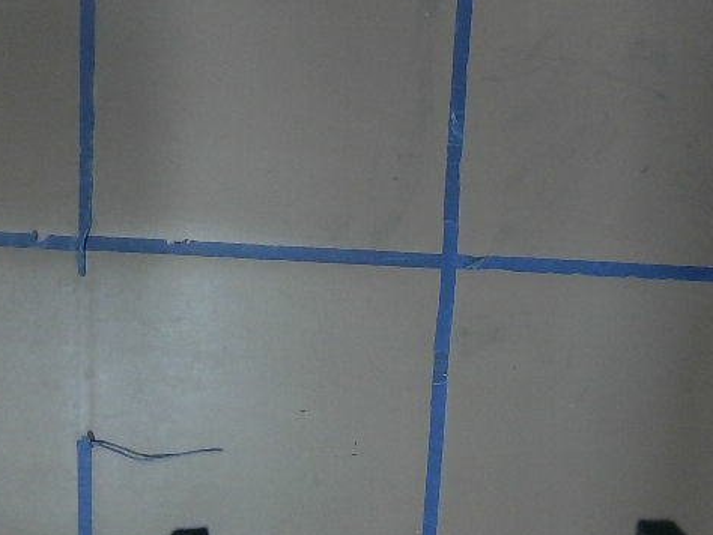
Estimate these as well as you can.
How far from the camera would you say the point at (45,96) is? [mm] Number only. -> 469
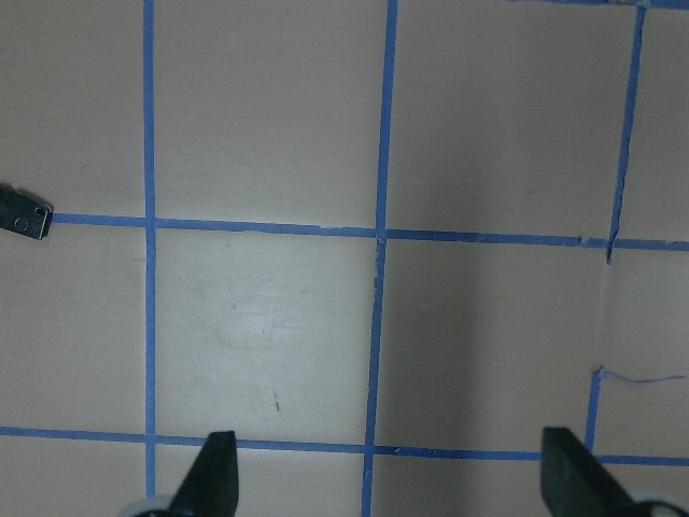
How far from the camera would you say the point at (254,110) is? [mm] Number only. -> 502
